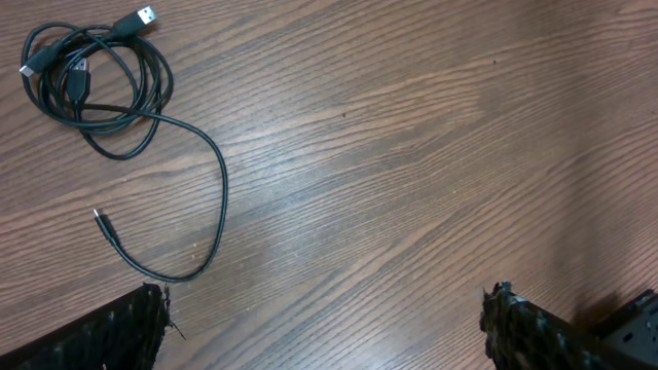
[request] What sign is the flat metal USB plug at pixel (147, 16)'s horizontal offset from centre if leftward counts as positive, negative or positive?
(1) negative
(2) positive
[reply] 2
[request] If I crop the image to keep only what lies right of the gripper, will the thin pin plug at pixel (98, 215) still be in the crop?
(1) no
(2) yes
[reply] 1
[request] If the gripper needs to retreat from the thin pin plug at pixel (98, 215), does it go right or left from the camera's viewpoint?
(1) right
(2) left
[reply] 1
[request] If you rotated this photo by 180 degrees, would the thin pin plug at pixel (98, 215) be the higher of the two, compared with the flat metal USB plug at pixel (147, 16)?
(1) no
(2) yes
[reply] 2
